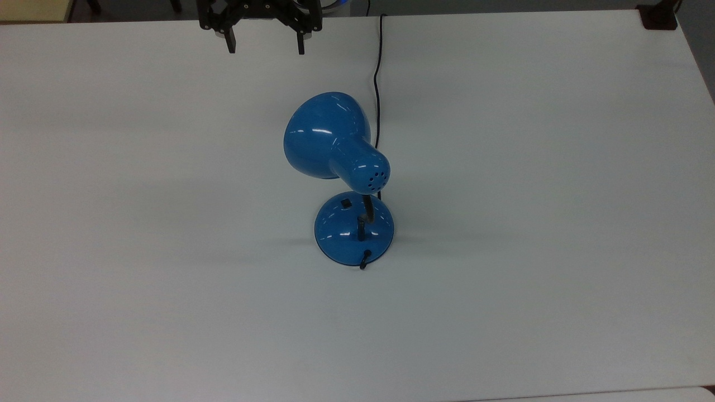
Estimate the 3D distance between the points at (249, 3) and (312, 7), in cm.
7.4
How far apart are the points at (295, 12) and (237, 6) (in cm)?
7.2
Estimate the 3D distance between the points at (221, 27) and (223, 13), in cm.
2.0
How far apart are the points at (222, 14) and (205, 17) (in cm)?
2.9
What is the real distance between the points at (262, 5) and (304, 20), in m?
0.06
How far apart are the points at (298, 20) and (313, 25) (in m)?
0.02
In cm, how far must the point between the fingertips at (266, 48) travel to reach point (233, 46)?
4.4
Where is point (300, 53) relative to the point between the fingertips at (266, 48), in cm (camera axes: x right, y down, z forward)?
4.6, 0.9, -0.7
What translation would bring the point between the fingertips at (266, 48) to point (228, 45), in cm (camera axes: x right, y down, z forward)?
-4.7, 0.2, -2.0
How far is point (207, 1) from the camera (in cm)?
59.0
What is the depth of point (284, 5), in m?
0.60
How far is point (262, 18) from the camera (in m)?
0.61
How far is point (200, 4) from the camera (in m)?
0.59
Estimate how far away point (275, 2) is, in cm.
59.2
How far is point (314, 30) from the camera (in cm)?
63.1
